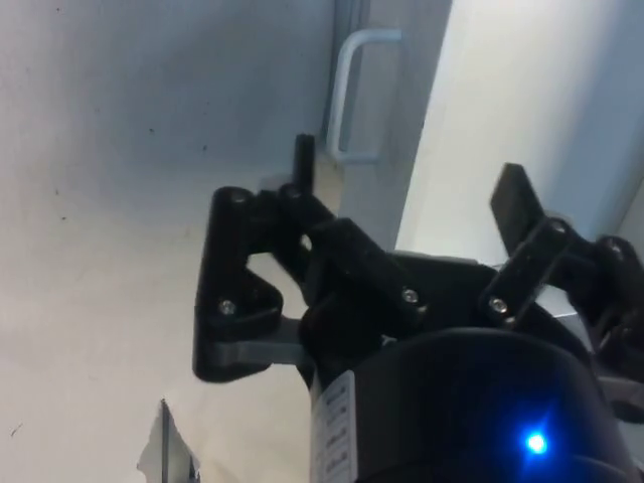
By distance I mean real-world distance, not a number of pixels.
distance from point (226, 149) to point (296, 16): 12.9 centimetres
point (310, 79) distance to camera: 57.1 centimetres
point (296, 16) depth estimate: 52.3 centimetres
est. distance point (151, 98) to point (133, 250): 14.2 centimetres
